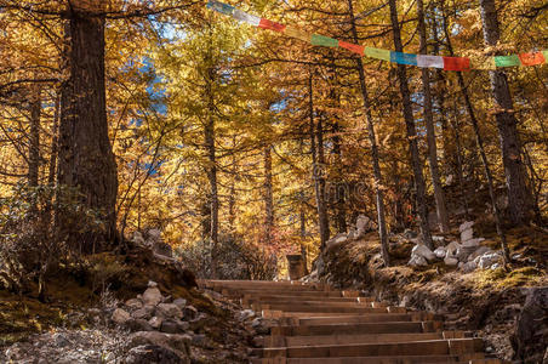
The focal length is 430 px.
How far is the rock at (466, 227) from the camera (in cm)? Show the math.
Edge pixels: (459, 229), (474, 222)
Physical size ≈ 30.4 cm
Size in pixels = √((474 − 459)² + (229 − 222)²) = 17 px
Distance = focal length × physical size / size in pixels = 430 × 30.4 / 17 = 768.9 cm
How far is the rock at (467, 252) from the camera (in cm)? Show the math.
Edge pixels: (456, 257), (478, 246)
Physical size ≈ 39.5 cm
Size in pixels = √((478 − 456)² + (257 − 246)²) = 25 px
Distance = focal length × physical size / size in pixels = 430 × 39.5 / 25 = 679.4 cm
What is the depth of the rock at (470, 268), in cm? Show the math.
Edge pixels: (461, 269), (477, 266)
Physical size ≈ 25.0 cm
Size in pixels = √((477 − 461)² + (269 − 266)²) = 16 px
Distance = focal length × physical size / size in pixels = 430 × 25.0 / 16 = 671.9 cm
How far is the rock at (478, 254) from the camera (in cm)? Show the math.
Edge pixels: (467, 259), (490, 247)
Physical size ≈ 39.9 cm
Size in pixels = √((490 − 467)² + (259 − 247)²) = 26 px
Distance = focal length × physical size / size in pixels = 430 × 39.9 / 26 = 659.9 cm
